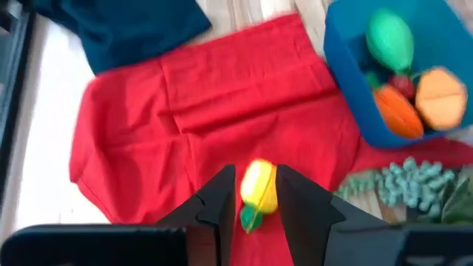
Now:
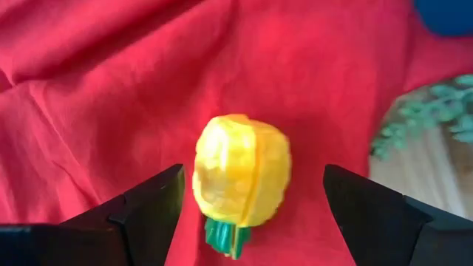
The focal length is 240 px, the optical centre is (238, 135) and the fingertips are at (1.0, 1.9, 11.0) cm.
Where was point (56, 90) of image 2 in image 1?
[198, 138]
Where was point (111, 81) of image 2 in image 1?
[220, 138]
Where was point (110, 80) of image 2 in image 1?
[219, 138]
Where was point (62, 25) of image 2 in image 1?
[207, 114]
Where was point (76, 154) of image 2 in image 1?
[196, 164]
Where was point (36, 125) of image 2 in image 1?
[185, 150]
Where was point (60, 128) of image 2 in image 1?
[194, 153]
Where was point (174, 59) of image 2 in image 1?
[247, 134]
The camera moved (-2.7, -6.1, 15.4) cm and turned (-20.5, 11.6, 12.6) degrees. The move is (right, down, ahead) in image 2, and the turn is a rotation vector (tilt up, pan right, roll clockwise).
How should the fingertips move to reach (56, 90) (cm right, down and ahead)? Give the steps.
Match in image 1: (198, 138)
Lens distortion: small
Corrected for the turn = (198, 138) rotated by (20.5, -11.6, -12.6) degrees = (133, 63)
Shift in x = 133 - 56 = 77 px
Pixels from centre = 133 - 238 = -105 px
Depth = (focal length × move right - pixels from centre × move ahead) / shift = (240 × (-2.7) - (-105) × 15.4) / 77 = (-648 - (-1617)) / 77 = 969 / 77 = 12.6 cm
Right of the camera = (x - centre x) × depth / focal length = (56 - 238) × 12.6 / 240 = -9.6 cm
Down from the camera = (y - centre y) × depth / focal length = (90 - 135) × 12.6 / 240 = -2.4 cm
From the fingertips = (right, down, depth) - fingertips = (-9.6, -2.4, 12.6) - (1.0, 1.9, 11.0) = (-10.6, -4.3, 1.6) cm
Between the fingers? no
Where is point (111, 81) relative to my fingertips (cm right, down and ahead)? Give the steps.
Match in image 1: (220, 138)
Lens distortion: small
Corrected for the turn = (220, 138) rotated by (20.5, -11.6, -12.6) degrees = (158, 58)
Shift in x = 158 - 111 = 47 px
Pixels from centre = 158 - 238 = -80 px
Depth = (focal length × move right - pixels from centre × move ahead) / shift = (240 × (-2.7) - (-80) × 15.4) / 47 = (-648 - (-1232)) / 47 = 584 / 47 = 12.4 cm
Right of the camera = (x - centre x) × depth / focal length = (111 - 238) × 12.4 / 240 = -6.6 cm
Down from the camera = (y - centre y) × depth / focal length = (81 - 135) × 12.4 / 240 = -2.8 cm
From the fingertips = (right, down, depth) - fingertips = (-6.6, -2.8, 12.4) - (1.0, 1.9, 11.0) = (-7.6, -4.7, 1.4) cm
Between the fingers? no
